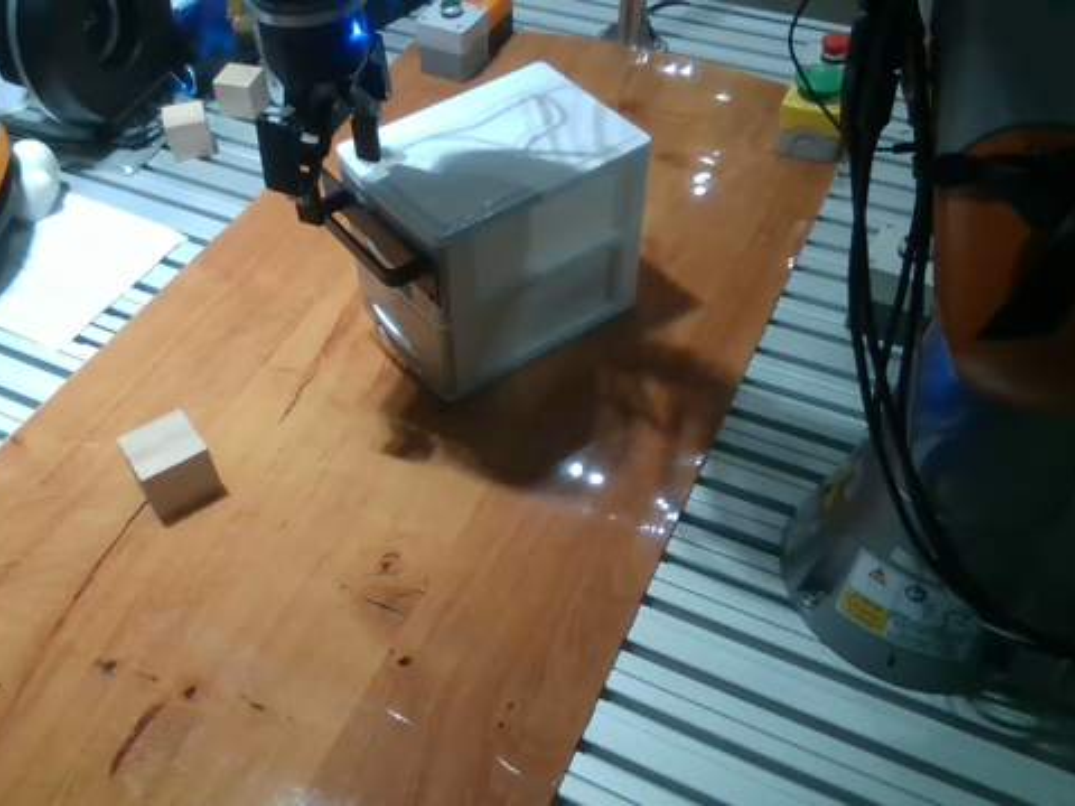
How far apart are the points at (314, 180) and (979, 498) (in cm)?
50.7
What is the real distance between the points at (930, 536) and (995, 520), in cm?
4.2
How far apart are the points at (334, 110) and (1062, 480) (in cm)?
54.7
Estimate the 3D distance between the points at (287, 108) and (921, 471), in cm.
49.8
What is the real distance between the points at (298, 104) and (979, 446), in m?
0.52
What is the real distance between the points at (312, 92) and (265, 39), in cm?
4.7
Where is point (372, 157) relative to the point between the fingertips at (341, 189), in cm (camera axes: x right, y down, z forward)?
2.3, -3.0, 2.2
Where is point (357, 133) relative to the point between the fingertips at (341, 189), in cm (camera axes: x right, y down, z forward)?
1.2, -4.8, 1.0
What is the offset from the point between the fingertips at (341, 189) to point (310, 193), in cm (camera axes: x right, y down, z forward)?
-1.7, 1.5, -5.4
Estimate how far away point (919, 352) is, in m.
0.69
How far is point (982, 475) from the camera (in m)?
0.65
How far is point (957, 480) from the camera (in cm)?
65.9
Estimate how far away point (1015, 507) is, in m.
0.65
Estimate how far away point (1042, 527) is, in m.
0.65
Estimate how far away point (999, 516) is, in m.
0.65
